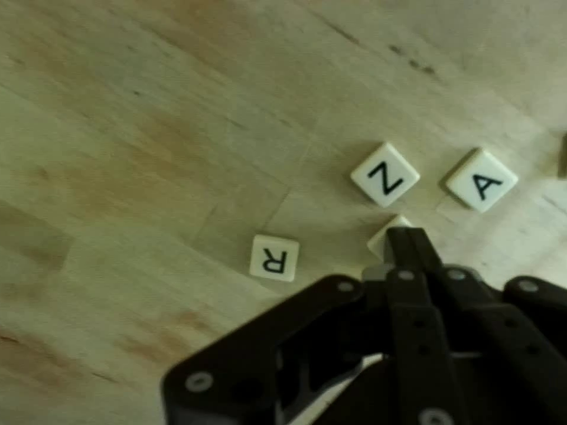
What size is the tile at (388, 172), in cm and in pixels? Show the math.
Real span ≈ 1.9 cm
Edges: (367, 193), (404, 158)
Span in the image = √((404 - 367)² + (193 - 158)²) = 51 px
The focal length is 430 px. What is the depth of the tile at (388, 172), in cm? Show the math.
Depth = focal length · real span / span in the image = 430 · 1.9 / 51 = 16.0 cm
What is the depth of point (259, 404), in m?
0.087
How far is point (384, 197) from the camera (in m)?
0.163
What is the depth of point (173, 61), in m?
0.148
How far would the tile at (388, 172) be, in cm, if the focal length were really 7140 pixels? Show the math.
Depth = focal length · real span / span in the image = 7140 · 1.9 / 51 = 266.0 cm
